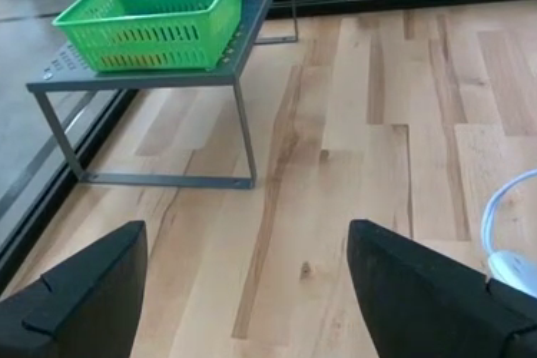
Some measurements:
How much space is there between your fingertips and the grey stand at (69, 75)?
Answer: ~38.0 cm
Is the target, the green tray at (155, 17), left or right of where the fingers are?
Answer: left
Where does the green tray at (155, 17) lie vertically with respect to the gripper's line of approach, according to the wrist camera?
Answer: 3.3 cm up
Give the along-axis distance from the fingertip plane to the green tray at (155, 17).
Answer: ~28.1 cm
